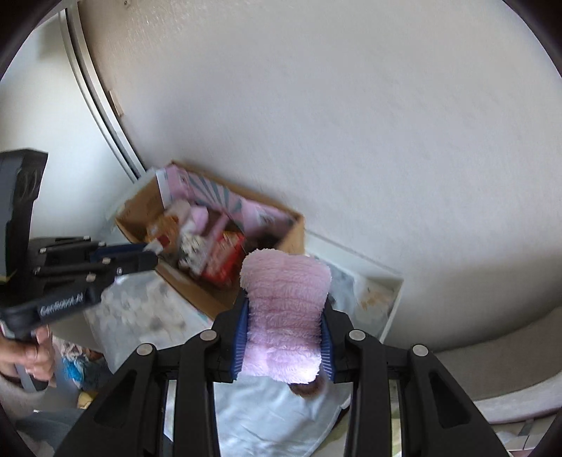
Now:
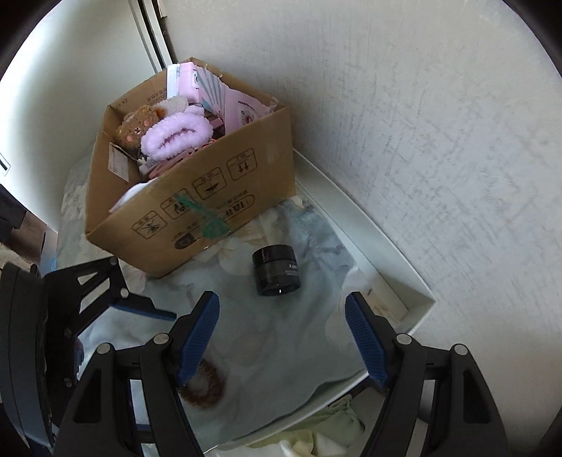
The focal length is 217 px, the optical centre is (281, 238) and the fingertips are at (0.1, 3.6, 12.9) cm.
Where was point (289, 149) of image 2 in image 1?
[303, 236]
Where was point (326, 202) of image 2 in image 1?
[320, 251]
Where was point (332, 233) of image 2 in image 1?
[335, 268]
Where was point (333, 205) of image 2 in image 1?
[325, 251]
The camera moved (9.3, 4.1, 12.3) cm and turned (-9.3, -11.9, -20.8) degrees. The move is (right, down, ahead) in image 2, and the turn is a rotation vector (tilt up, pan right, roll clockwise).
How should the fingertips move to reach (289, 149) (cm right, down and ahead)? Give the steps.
In image 1: (303, 236)
Lens distortion: small
Corrected for the turn = (303, 236) rotated by (9.3, 11.9, 20.8) degrees = (356, 217)
Shift in y = 217 - 149 = 68 px
Pixels from centre = 217 - 238 = -21 px
Depth = (focal length * move down - pixels from centre * move ahead) / shift = (217 * 4.1 - (-21) * 12.3) / 68 = (889.7 - (-258.3)) / 68 = 1148 / 68 = 16.9 cm
Right of the camera: about 0.6 cm
Down from the camera: about -7.4 cm
Offset = (right, down, depth) - fingertips = (0.6, -7.4, 16.9) - (0.1, 3.6, 12.9) = (0.5, -11.0, 4.0) cm
Is that point where the fingertips would close? no
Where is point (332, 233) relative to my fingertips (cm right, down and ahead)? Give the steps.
In image 1: (335, 268)
Lens distortion: small
Corrected for the turn = (335, 268) rotated by (9.3, 11.9, 20.8) degrees = (375, 261)
Shift in x = 375 - 332 = 43 px
Pixels from centre = 375 - 281 = 94 px
Depth = (focal length * move right - pixels from centre * move ahead) / shift = (217 * 9.3 - 94 * 12.3) / 43 = (2018.1 - 1156.2) / 43 = 861.9 / 43 = 20.0 cm
Right of the camera = (x - centre x) * depth / focal length = (332 - 281) * 20.0 / 217 = 4.7 cm
Down from the camera = (y - centre y) * depth / focal length = (233 - 238) * 20.0 / 217 = -0.5 cm
Offset = (right, down, depth) - fingertips = (4.7, -0.5, 20.0) - (0.1, 3.6, 12.9) = (4.6, -4.1, 7.1) cm
Is that point where the fingertips would close? no
